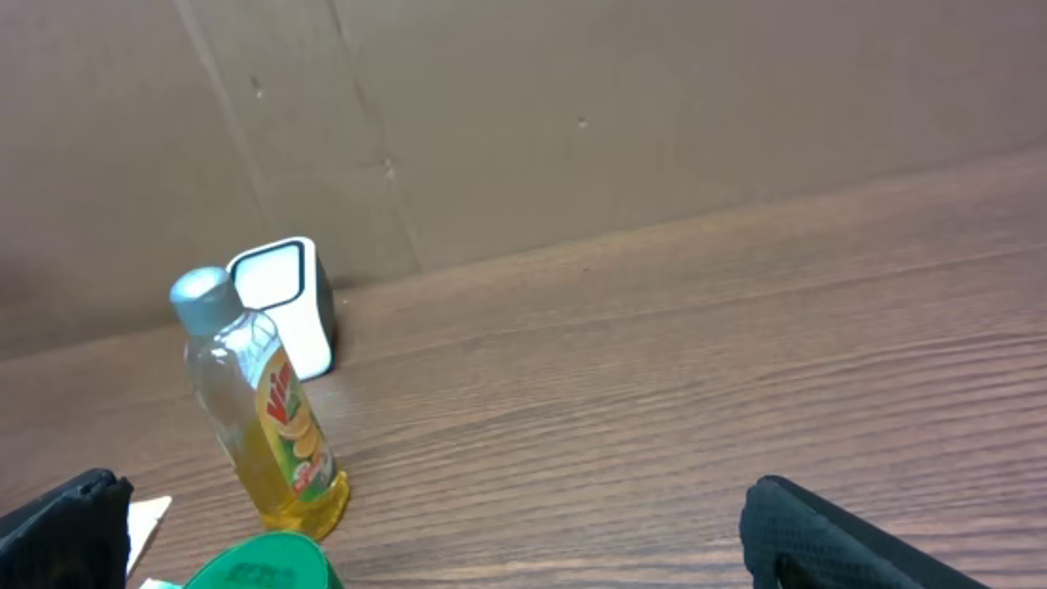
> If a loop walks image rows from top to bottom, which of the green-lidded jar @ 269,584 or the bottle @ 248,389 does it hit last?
the green-lidded jar
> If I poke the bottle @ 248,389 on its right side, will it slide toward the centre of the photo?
no
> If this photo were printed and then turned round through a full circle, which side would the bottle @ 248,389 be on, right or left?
left
